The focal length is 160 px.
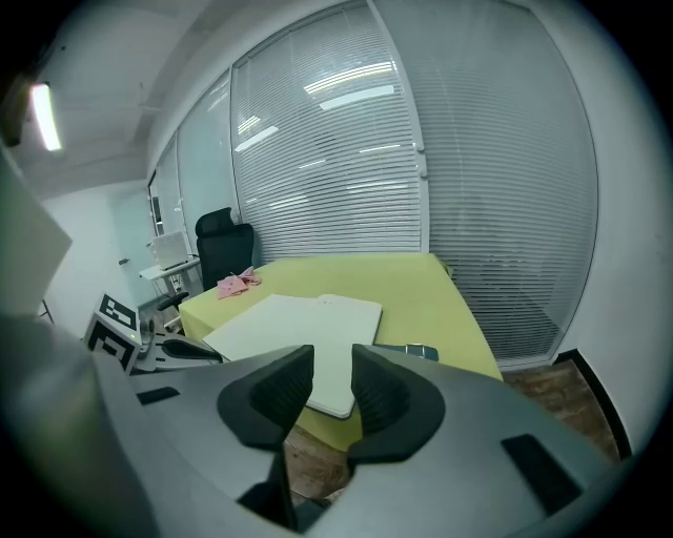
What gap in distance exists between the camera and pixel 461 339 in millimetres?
182

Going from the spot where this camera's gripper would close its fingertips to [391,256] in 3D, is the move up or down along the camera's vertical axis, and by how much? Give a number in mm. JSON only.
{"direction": "up", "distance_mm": 90}

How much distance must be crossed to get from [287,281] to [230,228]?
68.2cm

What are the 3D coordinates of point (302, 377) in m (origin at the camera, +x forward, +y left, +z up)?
(0.083, 0.021, -0.068)

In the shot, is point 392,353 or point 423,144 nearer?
point 392,353

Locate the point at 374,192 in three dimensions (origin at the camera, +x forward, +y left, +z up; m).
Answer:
(0.627, -0.159, 0.311)

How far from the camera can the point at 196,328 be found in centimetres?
33.9

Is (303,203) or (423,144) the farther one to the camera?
(303,203)

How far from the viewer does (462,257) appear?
0.586 meters

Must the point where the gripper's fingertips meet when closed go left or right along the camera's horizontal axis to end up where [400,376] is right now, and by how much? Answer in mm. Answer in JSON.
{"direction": "right", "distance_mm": 37}

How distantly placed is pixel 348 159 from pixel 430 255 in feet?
1.751

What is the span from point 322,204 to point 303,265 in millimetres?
306

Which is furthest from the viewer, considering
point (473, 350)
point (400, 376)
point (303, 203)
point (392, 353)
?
point (303, 203)

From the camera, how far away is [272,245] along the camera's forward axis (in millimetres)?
916

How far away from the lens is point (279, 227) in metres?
0.858

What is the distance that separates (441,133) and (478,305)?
2.578ft

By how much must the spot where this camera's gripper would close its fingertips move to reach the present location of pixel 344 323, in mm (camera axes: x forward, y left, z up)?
(145, -19, -41)

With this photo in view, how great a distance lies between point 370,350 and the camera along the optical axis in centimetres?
9.7

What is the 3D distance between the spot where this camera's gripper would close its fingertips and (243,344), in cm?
19.4

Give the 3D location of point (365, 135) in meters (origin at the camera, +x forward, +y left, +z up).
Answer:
(0.555, -0.119, 0.556)

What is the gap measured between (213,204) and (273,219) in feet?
2.153

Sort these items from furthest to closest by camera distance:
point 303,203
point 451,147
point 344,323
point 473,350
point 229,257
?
point 229,257
point 303,203
point 451,147
point 344,323
point 473,350

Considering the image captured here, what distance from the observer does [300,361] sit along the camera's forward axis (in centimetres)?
8.3

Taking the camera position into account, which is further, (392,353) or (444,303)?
(444,303)

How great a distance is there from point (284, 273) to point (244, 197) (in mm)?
679

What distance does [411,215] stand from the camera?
605mm

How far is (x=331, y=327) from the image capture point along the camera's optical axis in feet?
0.805
